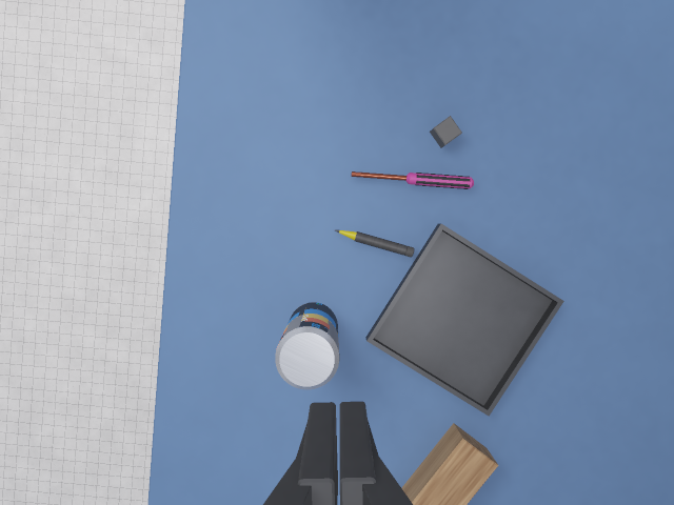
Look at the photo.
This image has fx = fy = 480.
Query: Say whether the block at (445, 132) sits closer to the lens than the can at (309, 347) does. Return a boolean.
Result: False
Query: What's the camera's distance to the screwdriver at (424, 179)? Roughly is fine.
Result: 0.51 m.
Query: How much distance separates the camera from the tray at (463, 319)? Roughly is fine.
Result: 0.52 m.
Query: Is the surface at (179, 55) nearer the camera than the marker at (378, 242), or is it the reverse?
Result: The marker at (378, 242).
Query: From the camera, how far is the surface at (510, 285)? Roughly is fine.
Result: 0.52 m.
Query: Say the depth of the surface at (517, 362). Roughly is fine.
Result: 0.52 m.
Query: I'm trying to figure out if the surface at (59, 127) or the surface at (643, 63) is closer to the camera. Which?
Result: The surface at (643, 63).
